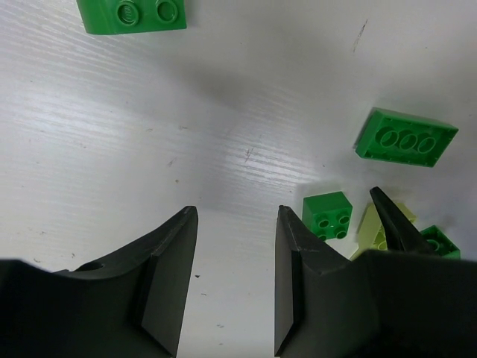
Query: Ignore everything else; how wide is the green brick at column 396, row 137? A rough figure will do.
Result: Close to 35 mm.
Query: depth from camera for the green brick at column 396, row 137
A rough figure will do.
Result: The depth is 194 mm.
